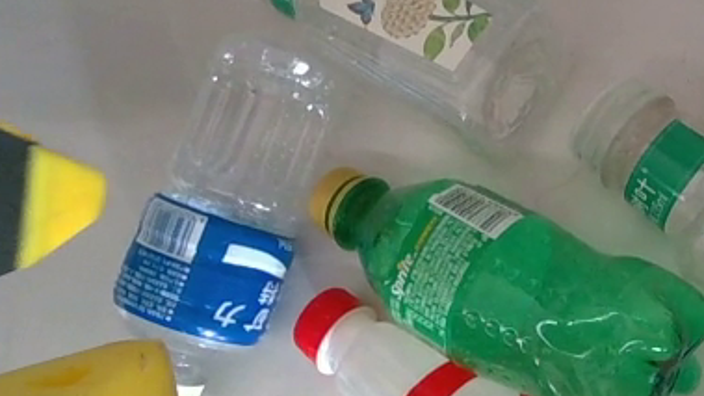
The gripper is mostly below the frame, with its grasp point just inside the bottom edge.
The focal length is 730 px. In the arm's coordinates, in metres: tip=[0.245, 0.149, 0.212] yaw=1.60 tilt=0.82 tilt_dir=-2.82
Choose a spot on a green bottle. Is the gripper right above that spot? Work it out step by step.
Green bottle: pixel (519, 296)
Where the gripper would land: (601, 364)
Error right in the picture ≈ -0.025 m
Error up in the picture ≈ 0.020 m
Picture right, in the arm's axes = (cos(yaw), sin(yaw)) = (cos(1.60), sin(1.60)) = (-0.029, 1.000)
Picture up, in the arm's axes = (-sin(yaw), cos(yaw)) = (-1.000, -0.029)
Move = error right × picture right + error up × picture up = -0.025 × (-0.029, 1.000) + 0.020 × (-1.000, -0.029) = (-0.019, -0.026) m
New position = tip + move = (0.245, 0.149) + (-0.019, -0.026) = (0.226, 0.123) m
Distance to move = √((-0.019)² + (-0.026)²) = 0.032 m
Lined up (within 0.02 m)? 0.032 ≥ 0.02, so no
